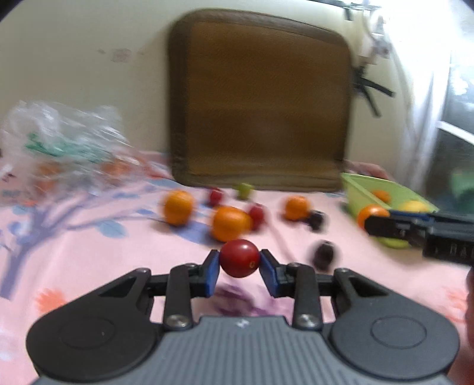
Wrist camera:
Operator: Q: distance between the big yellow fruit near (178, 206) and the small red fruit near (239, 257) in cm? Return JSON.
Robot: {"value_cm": 11.6}
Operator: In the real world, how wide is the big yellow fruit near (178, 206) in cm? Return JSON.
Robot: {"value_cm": 3.1}
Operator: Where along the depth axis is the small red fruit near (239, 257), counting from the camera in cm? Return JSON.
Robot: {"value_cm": 13.2}
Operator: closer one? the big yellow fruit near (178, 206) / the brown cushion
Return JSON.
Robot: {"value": "big yellow fruit"}
